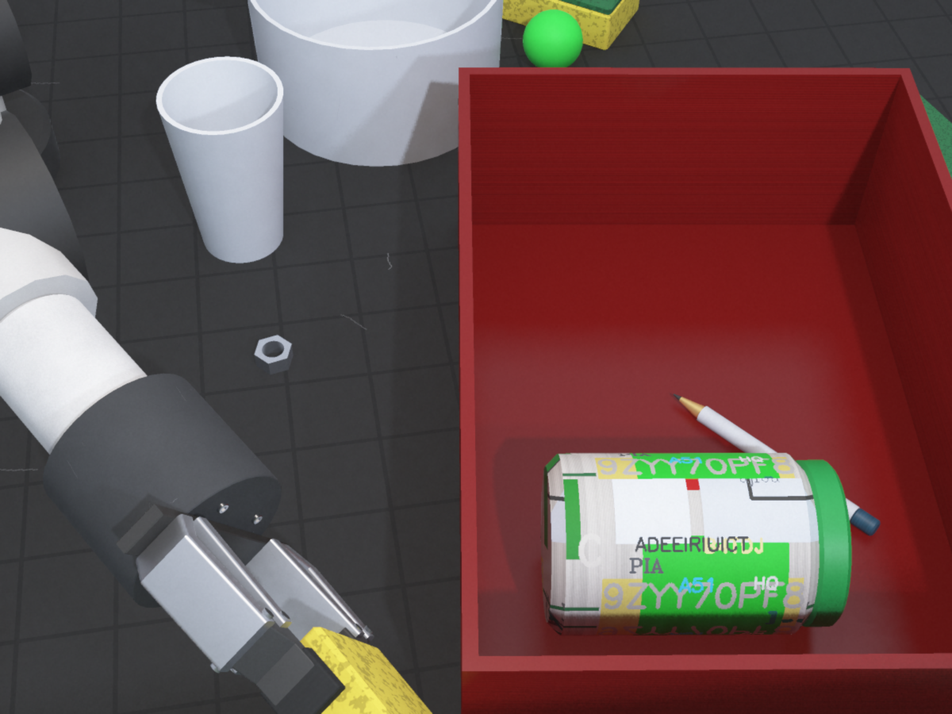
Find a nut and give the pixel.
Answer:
(273, 347)

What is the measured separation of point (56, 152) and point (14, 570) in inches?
12.32

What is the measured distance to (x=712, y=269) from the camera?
810 millimetres

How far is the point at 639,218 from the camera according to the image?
83.2 centimetres

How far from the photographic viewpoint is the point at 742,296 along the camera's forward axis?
31.31 inches

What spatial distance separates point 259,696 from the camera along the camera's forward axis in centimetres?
62.2

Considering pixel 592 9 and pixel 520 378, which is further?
pixel 592 9

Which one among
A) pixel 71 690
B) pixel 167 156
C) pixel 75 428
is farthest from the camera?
pixel 167 156

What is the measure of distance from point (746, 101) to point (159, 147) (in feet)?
1.283

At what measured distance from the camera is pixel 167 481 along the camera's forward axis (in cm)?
51.2

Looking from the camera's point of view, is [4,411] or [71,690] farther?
[4,411]

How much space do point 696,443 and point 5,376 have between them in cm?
36.3

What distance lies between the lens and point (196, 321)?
781 millimetres

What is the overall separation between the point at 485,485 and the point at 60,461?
24.6 cm

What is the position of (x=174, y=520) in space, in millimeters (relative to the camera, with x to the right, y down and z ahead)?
(-112, 61, 486)

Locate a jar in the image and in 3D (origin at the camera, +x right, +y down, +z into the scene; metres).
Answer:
(692, 544), at (0.097, 0.084, 0.584)

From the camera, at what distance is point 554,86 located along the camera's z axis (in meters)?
0.754

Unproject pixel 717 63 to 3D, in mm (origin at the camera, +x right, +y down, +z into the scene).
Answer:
(176, -214, 955)

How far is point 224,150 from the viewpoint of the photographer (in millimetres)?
734
